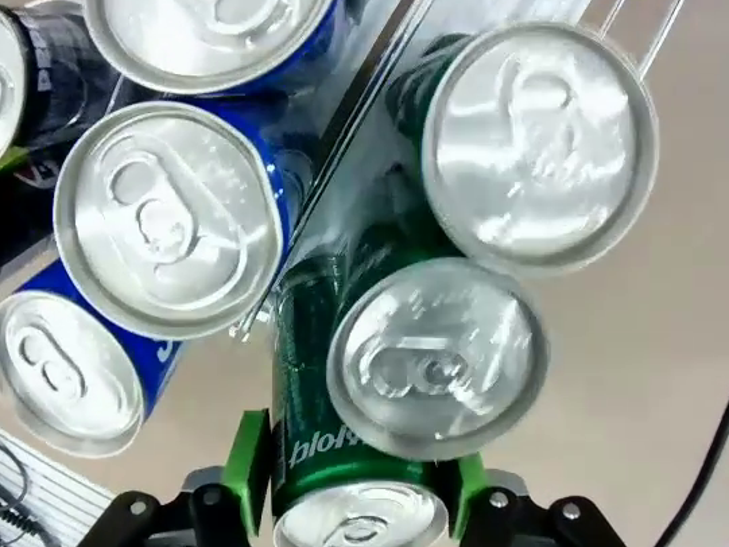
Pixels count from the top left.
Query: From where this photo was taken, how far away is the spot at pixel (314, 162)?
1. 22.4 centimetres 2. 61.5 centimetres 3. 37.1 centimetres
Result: 1
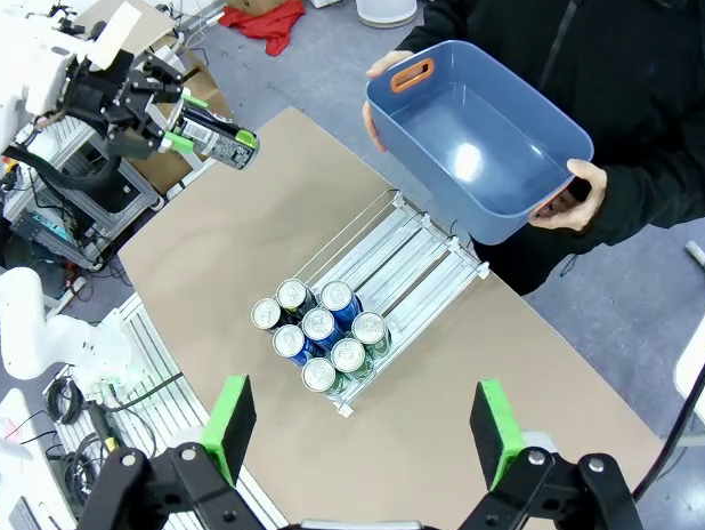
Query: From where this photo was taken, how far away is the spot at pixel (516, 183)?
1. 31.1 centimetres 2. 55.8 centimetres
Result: 2
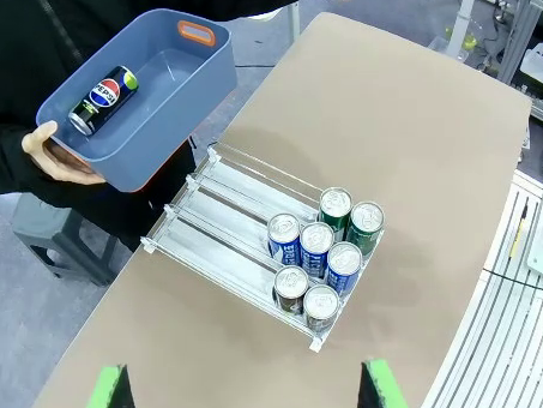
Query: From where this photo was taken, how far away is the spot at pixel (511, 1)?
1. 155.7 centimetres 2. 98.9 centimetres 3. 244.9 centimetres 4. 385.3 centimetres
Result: 3
